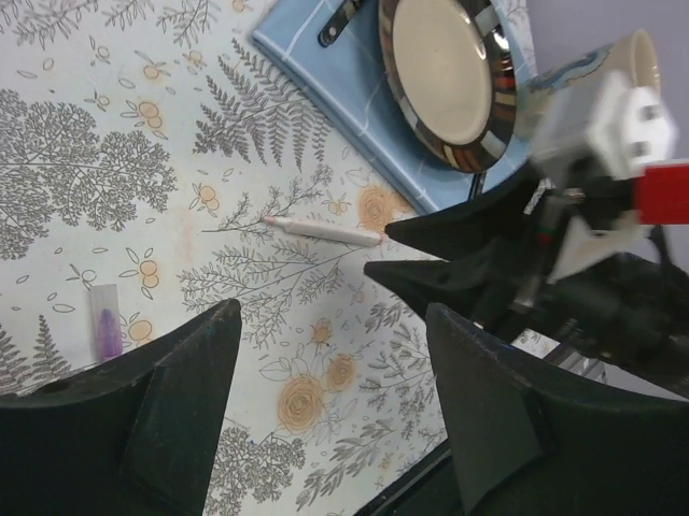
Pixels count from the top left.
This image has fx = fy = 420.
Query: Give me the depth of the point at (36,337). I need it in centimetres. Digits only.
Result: 21.2
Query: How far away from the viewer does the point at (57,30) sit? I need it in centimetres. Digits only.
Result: 22.6
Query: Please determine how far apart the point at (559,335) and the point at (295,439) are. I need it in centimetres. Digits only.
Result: 19.3
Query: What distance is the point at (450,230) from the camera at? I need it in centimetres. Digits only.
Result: 26.4
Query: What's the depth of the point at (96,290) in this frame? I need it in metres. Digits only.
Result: 0.228
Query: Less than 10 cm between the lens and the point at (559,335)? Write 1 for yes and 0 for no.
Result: 0
